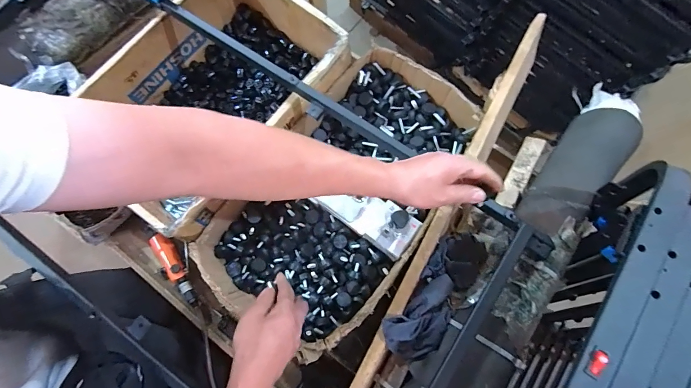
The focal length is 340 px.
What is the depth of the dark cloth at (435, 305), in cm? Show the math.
Edge pixels: (479, 240), (395, 354)
Physical size ≈ 23.1 cm
Size in the image = √((479 - 395)² + (354 - 240)²) = 142 px
Depth = focal length · physical size / size in the image = 340 · 23.1 / 142 = 55.3 cm
